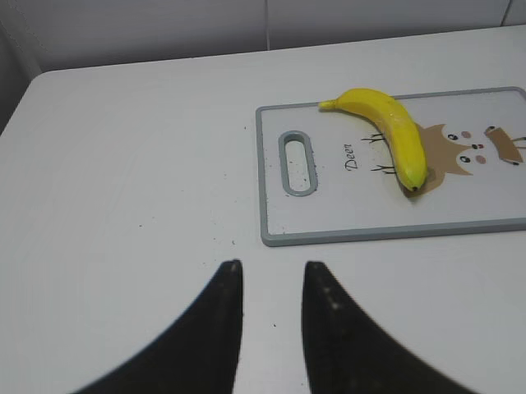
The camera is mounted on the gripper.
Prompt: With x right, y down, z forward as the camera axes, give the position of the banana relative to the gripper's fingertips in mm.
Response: 130, -132, 382

